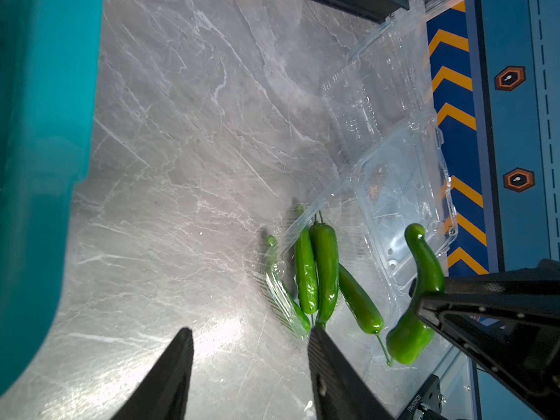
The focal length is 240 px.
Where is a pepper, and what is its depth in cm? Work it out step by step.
Position in the image: (411, 336)
Edge pixels: (406, 364), (427, 244)
Apparent size = √((427 − 406)² + (364 − 244)²) = 122 px
True size ≈ 8.6 cm
Depth = focal length × true size / apparent size = 240 × 8.6 / 122 = 16.9 cm
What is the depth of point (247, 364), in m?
0.220
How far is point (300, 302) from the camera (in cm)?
24.0
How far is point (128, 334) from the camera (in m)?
0.166
